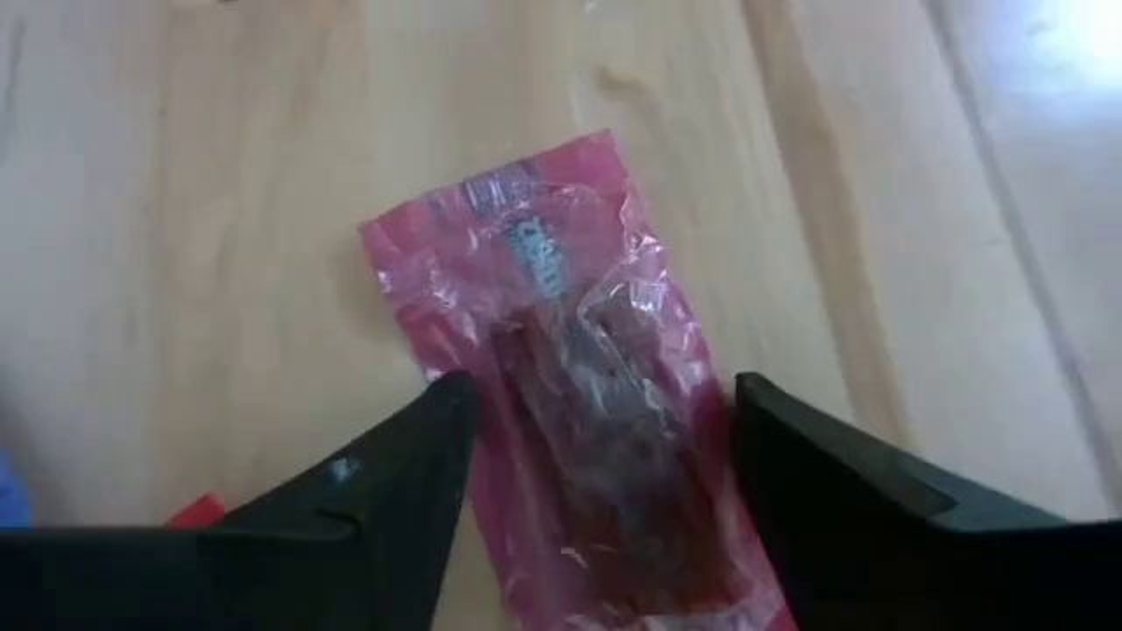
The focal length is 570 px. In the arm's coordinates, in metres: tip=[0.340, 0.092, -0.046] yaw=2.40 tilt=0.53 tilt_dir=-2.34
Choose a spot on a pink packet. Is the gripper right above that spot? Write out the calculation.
Pink packet: pixel (579, 421)
Where the gripper would land: (611, 406)
Gap right in the image ≈ -0.007 m
Gap up in the image ≈ -0.003 m
Image right, in the arm's axes = (cos(yaw), sin(yaw)) = (cos(2.40), sin(2.40)) = (-0.737, 0.675)
Image up, in the arm's axes = (-sin(yaw), cos(yaw)) = (-0.675, -0.737)
Move = gap right × image right + gap up × image up = -0.007 × (-0.737, 0.675) + (-0.003) × (-0.675, -0.737) = (0.007, -0.003) m
Target = tip + move = (0.340, 0.092) + (0.007, -0.003) = (0.347, 0.089) m
Length of the move = √(0.007² + (-0.003)²) = 0.008 m
Lined up (within 0.02 m)? 0.008 < 0.02, so yes
